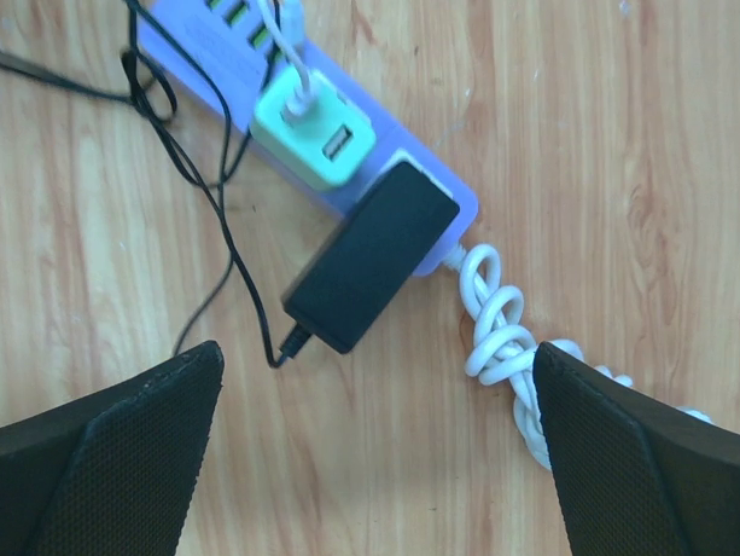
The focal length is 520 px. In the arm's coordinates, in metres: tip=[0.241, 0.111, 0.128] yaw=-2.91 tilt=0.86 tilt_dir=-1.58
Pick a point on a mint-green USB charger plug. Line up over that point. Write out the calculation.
Mint-green USB charger plug: pixel (320, 144)
Going straight down, the gripper lands at: (351, 337)
Gap right in the image: about -0.012 m
Gap up in the image: about 0.067 m
Image right, in the arm's axes = (cos(yaw), sin(yaw)) = (cos(-2.91), sin(-2.91)) = (-0.973, -0.230)
Image up, in the arm's axes = (-sin(yaw), cos(yaw)) = (0.230, -0.973)
Move = gap right * image right + gap up * image up = -0.012 * (-0.973, -0.230) + 0.067 * (0.230, -0.973) = (0.027, -0.062) m
Goal = tip + move = (0.241, 0.111) + (0.027, -0.062) = (0.268, 0.049) m
Distance to move = sqrt(0.027^2 + (-0.062)^2) = 0.068 m
Lined up before the move (within 0.02 m)? 0.068 >= 0.02, so no
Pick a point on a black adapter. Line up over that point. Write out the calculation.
Black adapter: pixel (345, 287)
Going straight down, the gripper lands at: (351, 337)
Gap right in the image: about -0.002 m
Gap up in the image: about 0.018 m
Image right, in the arm's axes = (cos(yaw), sin(yaw)) = (cos(-2.91), sin(-2.91)) = (-0.973, -0.230)
Image up, in the arm's axes = (-sin(yaw), cos(yaw)) = (0.230, -0.973)
Move = gap right * image right + gap up * image up = -0.002 * (-0.973, -0.230) + 0.018 * (0.230, -0.973) = (0.006, -0.017) m
Goal = tip + move = (0.241, 0.111) + (0.006, -0.017) = (0.247, 0.094) m
Distance to move = sqrt(0.006^2 + (-0.017)^2) = 0.018 m
Lined up before the move (within 0.02 m)? 0.018 < 0.02, so yes
